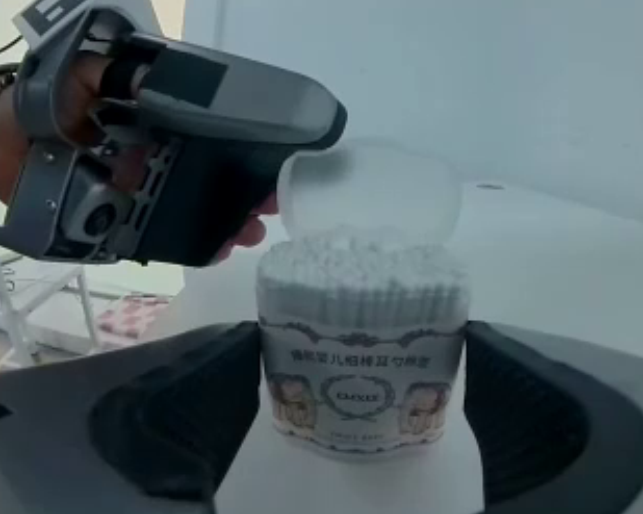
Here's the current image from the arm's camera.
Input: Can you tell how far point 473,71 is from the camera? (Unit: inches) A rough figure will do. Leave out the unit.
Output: 32
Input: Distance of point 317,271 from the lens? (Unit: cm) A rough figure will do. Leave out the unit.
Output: 9
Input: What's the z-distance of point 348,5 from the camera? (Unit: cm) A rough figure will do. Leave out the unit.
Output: 76
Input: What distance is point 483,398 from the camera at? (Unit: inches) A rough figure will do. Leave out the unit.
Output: 3
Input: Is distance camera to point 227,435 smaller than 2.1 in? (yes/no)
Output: no
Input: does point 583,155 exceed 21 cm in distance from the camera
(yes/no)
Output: yes
